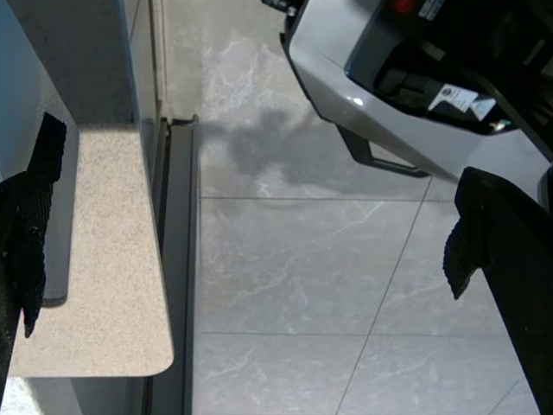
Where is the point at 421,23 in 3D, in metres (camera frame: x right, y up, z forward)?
(0.186, 0.240, 0.755)

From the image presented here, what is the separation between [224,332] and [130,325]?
1.494 m

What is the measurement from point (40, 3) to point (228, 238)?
4.128 ft

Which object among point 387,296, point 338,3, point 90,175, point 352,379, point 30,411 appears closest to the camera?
point 90,175

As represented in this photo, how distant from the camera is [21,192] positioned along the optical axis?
0.329ft

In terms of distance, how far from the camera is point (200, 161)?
1146 mm

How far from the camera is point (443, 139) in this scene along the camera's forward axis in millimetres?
901

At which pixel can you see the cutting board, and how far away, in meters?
(106,266), 0.167 meters

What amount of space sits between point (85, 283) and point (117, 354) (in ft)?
0.148

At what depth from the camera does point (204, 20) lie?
0.953 metres

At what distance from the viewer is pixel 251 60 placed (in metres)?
1.011

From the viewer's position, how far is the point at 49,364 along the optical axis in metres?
0.206

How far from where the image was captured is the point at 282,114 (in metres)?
1.101

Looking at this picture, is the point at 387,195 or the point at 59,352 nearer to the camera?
the point at 59,352

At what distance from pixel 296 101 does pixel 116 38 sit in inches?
38.89

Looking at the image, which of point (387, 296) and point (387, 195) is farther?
point (387, 296)

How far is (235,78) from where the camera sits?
40.80 inches

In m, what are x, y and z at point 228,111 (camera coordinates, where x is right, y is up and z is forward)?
(-0.097, 0.189, 1.088)
